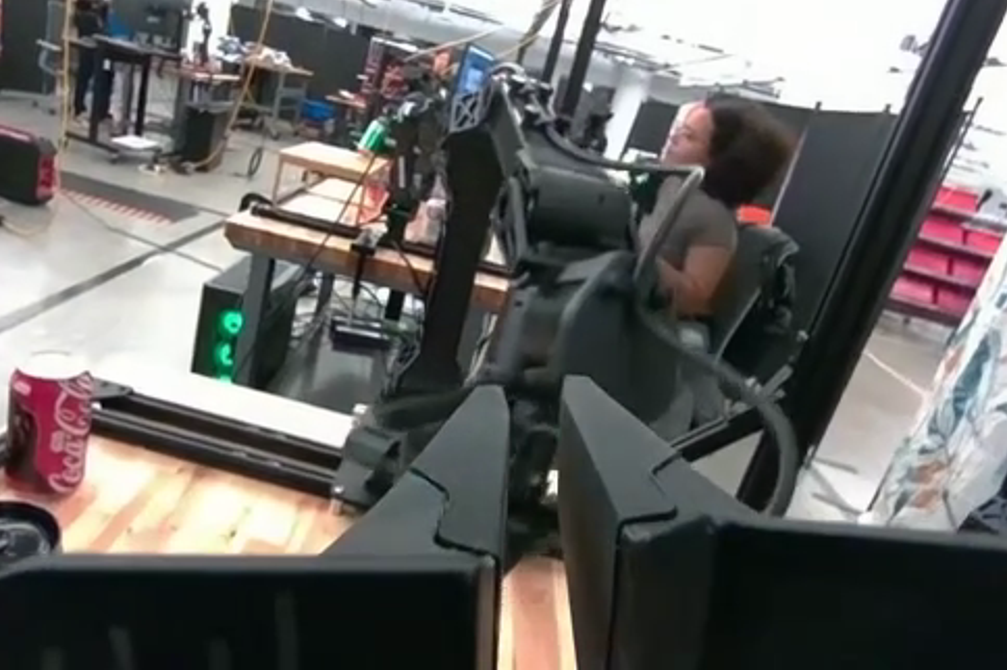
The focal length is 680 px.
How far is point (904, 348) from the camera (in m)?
5.206
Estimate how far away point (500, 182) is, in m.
0.623
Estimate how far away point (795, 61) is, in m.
4.484
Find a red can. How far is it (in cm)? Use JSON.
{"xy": [50, 406], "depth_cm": 58.2}
